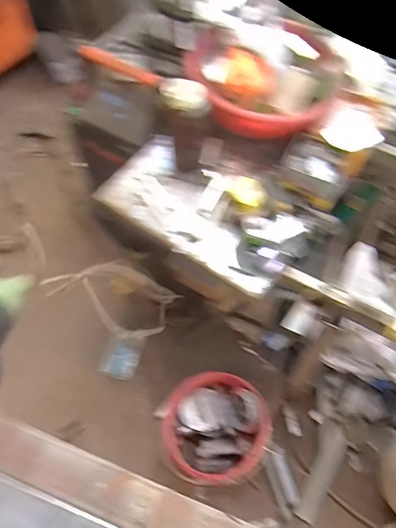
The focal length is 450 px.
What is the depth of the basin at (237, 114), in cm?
104.8
